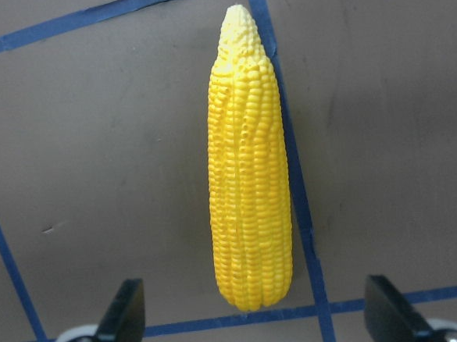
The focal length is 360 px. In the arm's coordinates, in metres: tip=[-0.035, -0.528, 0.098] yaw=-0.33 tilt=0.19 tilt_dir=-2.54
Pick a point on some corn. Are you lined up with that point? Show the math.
Corn: at (249, 199)
Going straight down, the gripper lands at: (254, 231)
Error right in the image ≈ -0.003 m
Error up in the image ≈ 0.020 m
Image right, in the arm's axes = (cos(yaw), sin(yaw)) = (cos(-0.33), sin(-0.33)) = (0.946, -0.324)
Image up, in the arm's axes = (-sin(yaw), cos(yaw)) = (0.324, 0.946)
Move = error right * image right + error up * image up = -0.003 * (0.946, -0.324) + 0.020 * (0.324, 0.946) = (0.004, 0.020) m
New position = tip + move = (-0.035, -0.528) + (0.004, 0.020) = (-0.031, -0.508) m
Distance to move = sqrt(0.004^2 + 0.020^2) = 0.02040 m
Lined up (within 0.02 m)? 0.02040 >= 0.02, so no
